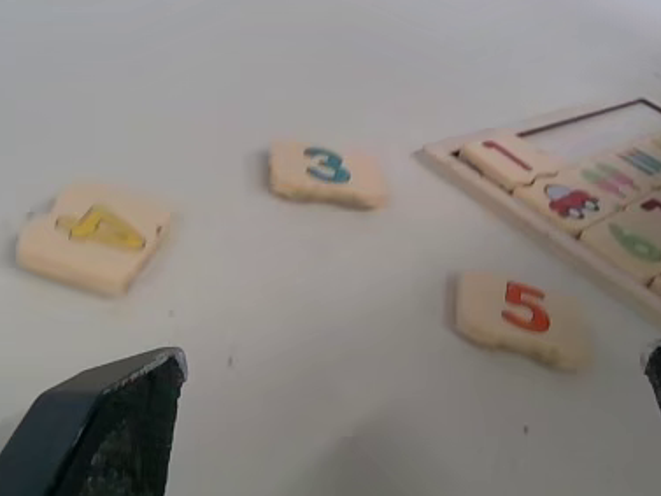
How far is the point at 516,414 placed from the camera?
6.31 inches

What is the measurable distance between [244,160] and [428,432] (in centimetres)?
10.9

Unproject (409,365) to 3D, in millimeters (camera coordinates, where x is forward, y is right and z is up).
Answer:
(164, 19, -28)

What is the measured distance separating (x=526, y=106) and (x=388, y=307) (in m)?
0.185

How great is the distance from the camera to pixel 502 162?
25.5cm

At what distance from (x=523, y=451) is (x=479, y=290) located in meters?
0.052

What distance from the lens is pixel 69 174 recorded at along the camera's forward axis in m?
0.191

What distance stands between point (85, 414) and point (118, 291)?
0.296ft

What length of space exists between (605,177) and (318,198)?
0.425 feet

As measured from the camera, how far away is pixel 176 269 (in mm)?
171

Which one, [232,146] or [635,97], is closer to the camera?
[232,146]

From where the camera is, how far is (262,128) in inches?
9.42

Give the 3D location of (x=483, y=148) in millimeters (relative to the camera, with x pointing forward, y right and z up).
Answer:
(261, 58, 37)

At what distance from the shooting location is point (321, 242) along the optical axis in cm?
19.5

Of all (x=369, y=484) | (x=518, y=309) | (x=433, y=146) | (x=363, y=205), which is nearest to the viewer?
(x=369, y=484)

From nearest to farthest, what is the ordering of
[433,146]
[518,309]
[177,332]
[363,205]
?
[177,332]
[518,309]
[363,205]
[433,146]

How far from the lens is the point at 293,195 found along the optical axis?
21.0 centimetres

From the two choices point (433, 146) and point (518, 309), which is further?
point (433, 146)

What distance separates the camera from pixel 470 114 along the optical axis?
0.981 ft

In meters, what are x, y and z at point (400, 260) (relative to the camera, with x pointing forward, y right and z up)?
(0.199, 0.020, -0.004)

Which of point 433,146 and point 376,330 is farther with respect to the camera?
point 433,146

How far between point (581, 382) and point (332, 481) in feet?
0.260

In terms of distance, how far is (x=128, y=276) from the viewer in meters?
0.161
